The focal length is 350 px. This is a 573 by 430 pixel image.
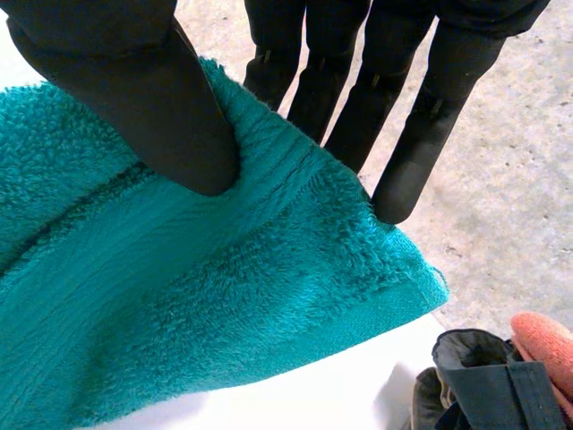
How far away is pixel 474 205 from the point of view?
0.584 meters

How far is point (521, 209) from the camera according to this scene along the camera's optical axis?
21.88 inches

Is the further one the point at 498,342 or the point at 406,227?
the point at 406,227

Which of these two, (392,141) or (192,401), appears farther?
(392,141)

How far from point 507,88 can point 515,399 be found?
0.482 m

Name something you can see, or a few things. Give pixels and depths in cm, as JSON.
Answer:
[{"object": "dark garment", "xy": [484, 376], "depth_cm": 23.0}]

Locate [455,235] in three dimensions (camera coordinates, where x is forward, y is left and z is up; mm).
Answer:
(605, -296, -40)

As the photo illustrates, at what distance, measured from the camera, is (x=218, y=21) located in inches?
28.36

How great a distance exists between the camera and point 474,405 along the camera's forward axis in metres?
0.236

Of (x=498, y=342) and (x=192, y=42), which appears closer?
(x=498, y=342)

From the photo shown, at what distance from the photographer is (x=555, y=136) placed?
1.706 ft

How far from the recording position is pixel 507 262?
0.578 metres

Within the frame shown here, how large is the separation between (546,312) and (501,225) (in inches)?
6.21

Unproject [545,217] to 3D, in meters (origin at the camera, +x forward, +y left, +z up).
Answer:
(0.545, -0.409, -0.008)

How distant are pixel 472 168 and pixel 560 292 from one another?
0.781ft

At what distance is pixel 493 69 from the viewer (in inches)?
21.12

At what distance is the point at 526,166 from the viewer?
54.2 centimetres

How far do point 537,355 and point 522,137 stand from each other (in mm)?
384
